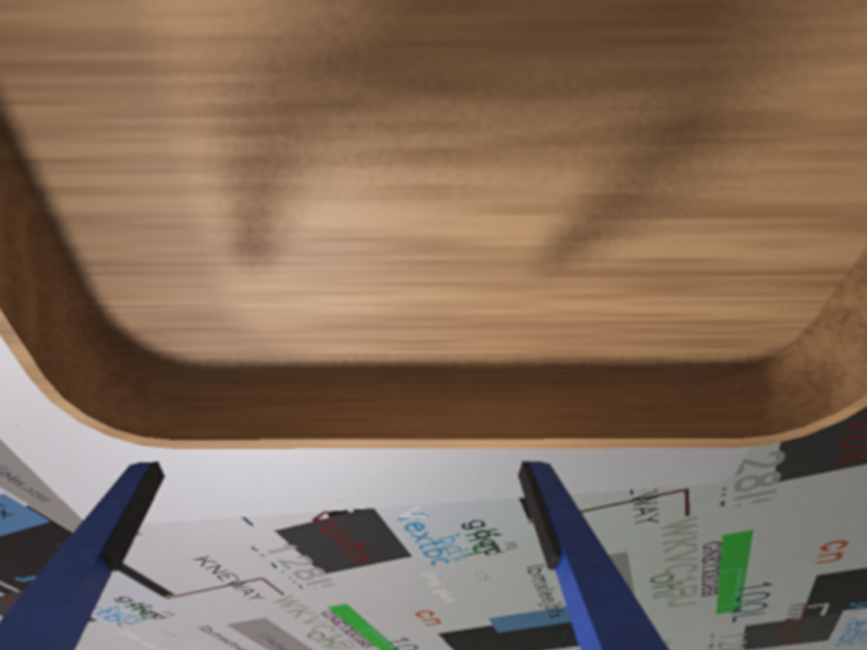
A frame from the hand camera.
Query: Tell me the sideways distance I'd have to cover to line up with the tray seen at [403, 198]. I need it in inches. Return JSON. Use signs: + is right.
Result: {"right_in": 0.7}
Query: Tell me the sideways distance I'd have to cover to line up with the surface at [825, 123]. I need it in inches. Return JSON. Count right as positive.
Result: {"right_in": 5.8}
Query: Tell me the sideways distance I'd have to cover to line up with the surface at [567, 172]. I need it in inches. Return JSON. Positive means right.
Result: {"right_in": 2.8}
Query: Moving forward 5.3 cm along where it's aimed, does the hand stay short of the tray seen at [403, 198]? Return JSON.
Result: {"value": true}
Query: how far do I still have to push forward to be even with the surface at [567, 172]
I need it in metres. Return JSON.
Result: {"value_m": 0.066}
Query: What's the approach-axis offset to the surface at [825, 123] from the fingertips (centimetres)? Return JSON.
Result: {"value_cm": 6.5}
